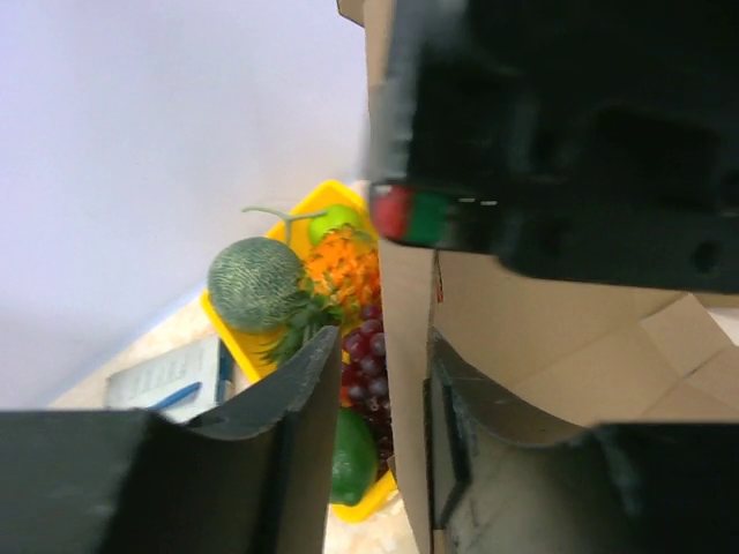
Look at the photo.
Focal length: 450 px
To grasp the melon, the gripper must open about 11 centimeters.
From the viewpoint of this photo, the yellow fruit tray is 53 centimeters away.
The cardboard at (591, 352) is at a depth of 31 centimeters.
